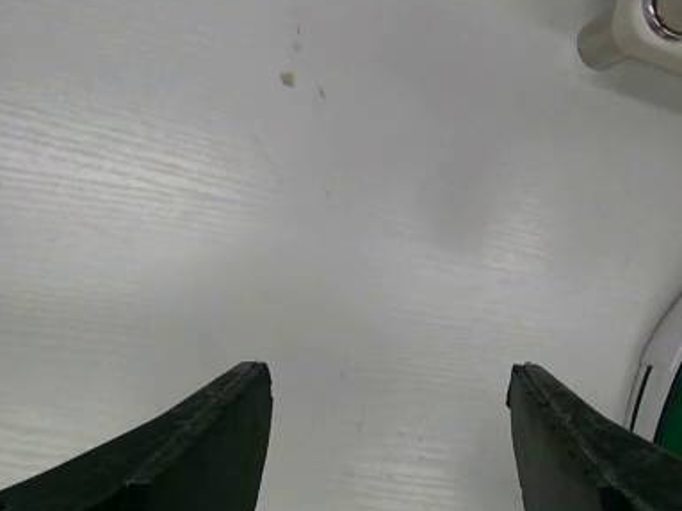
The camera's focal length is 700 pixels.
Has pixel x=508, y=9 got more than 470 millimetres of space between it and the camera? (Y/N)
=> N
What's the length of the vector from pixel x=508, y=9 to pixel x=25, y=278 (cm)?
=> Roughly 25.0 centimetres in a straight line.
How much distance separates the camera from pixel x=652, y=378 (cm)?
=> Depth: 34.1 centimetres.
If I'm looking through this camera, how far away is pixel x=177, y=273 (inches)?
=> About 12.5 inches.
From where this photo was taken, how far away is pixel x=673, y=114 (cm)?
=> The camera is 35.2 centimetres from pixel x=673, y=114.
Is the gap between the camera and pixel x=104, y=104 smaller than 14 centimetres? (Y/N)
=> N
